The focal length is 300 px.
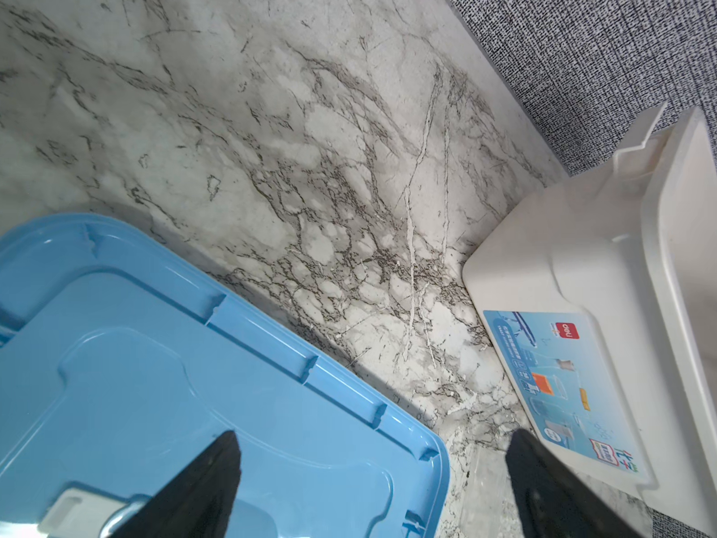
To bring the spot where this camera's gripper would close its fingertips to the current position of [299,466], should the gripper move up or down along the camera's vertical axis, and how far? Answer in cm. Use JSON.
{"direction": "down", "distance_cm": 7.6}

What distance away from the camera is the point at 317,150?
0.251 meters

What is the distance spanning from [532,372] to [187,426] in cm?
30.8

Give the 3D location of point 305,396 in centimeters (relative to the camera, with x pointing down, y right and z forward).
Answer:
(8.6, -3.7, 21.7)

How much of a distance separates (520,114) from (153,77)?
0.439 meters

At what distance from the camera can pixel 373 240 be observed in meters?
0.270

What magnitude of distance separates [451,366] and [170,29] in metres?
0.338

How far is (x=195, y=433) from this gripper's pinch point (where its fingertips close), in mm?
139

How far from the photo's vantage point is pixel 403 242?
289 mm

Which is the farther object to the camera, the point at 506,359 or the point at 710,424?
the point at 506,359

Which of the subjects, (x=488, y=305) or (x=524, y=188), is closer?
(x=488, y=305)

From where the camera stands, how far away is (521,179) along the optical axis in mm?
411

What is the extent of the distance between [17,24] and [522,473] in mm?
290

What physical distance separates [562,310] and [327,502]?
230mm

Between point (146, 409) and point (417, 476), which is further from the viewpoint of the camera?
point (417, 476)

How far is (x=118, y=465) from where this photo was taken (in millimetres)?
163

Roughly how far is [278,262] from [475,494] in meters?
0.294

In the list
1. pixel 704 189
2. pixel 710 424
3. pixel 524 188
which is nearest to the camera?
pixel 710 424

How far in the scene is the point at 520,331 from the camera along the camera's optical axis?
28.8 cm

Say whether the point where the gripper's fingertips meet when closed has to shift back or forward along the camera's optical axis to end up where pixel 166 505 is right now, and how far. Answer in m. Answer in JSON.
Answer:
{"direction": "back", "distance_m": 0.026}

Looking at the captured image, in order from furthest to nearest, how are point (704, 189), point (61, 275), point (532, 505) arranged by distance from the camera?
point (704, 189) → point (61, 275) → point (532, 505)

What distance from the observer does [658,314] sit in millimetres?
183

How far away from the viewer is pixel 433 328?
0.297 m

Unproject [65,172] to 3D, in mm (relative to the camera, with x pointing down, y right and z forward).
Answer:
(-48, -156, 170)

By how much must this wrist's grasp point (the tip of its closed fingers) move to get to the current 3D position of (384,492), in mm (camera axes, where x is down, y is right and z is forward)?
(118, 18, 149)

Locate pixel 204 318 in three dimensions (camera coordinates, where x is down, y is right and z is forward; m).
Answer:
(0.030, -0.096, 0.193)

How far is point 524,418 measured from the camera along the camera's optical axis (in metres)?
0.359
